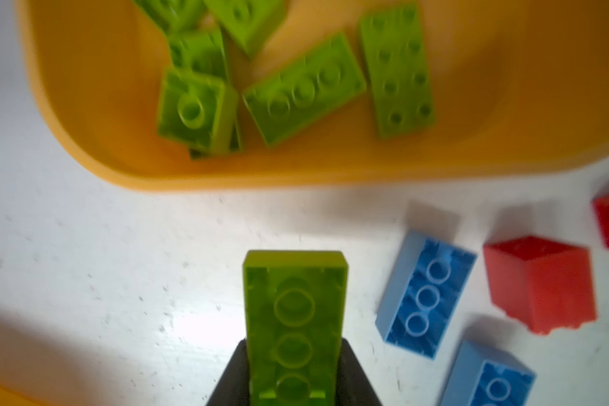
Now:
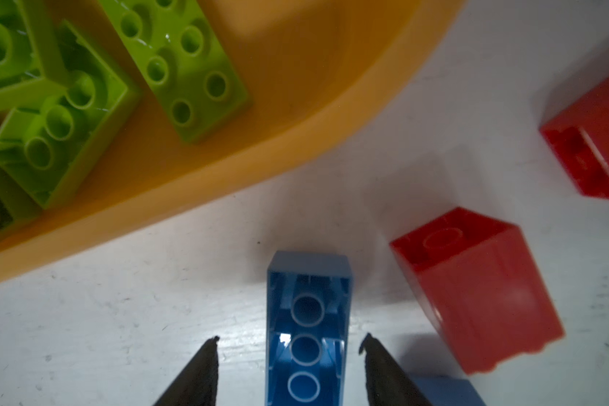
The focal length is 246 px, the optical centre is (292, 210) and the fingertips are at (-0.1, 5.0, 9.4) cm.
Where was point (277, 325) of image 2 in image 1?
[414, 275]
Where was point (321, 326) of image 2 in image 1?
[442, 284]
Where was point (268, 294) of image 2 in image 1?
[421, 252]
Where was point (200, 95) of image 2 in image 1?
[410, 112]
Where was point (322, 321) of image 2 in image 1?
[445, 281]
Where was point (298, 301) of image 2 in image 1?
[433, 264]
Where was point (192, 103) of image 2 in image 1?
[405, 115]
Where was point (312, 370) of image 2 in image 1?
[427, 313]
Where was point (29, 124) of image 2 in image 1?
[275, 83]
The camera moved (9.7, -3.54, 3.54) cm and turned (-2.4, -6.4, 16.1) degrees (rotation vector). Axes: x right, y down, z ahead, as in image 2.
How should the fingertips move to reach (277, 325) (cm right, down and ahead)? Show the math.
Match in image 1: (414, 275)
Lens distortion: small
Corrected for the turn = (414, 275) rotated by (2.4, 6.4, -16.1) degrees = (462, 226)
Parallax in x = 462 - 277 = 185 px
Pixels from centre = 462 - 292 = 170 px
Depth = (focal length * move right - pixels from centre * move ahead) / parallax = (246 * 9.7 - 170 * 3.54) / 185 = (2386.2 - 601.8) / 185 = 1784.4 / 185 = 9.6 cm
Right of the camera ≈ -0.6 cm
Down from the camera ≈ 4.2 cm
Offset = (right, down, depth) - fingertips = (-0.6, 4.2, 9.6) - (-0.1, 5.0, 9.4) = (-0.5, -0.8, 0.2) cm
Would closing now pinch that exact spot? maybe
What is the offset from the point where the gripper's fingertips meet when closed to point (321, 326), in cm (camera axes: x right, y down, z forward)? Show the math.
Match in image 1: (442, 284)
Lens distortion: small
Corrected for the turn = (442, 284) rotated by (2.4, 6.4, -16.1) degrees = (496, 227)
Parallax in x = 496 - 321 = 175 px
Pixels from centre = 496 - 292 = 204 px
Depth = (focal length * move right - pixels from centre * move ahead) / parallax = (246 * 9.7 - 204 * 3.54) / 175 = (2386.2 - 722.16) / 175 = 1664.04 / 175 = 9.5 cm
Right of the camera ≈ 1.1 cm
Down from the camera ≈ 4.2 cm
Offset = (right, down, depth) - fingertips = (1.1, 4.2, 9.5) - (-0.1, 5.0, 9.4) = (1.2, -0.8, 0.1) cm
Would closing now pinch that exact spot? yes
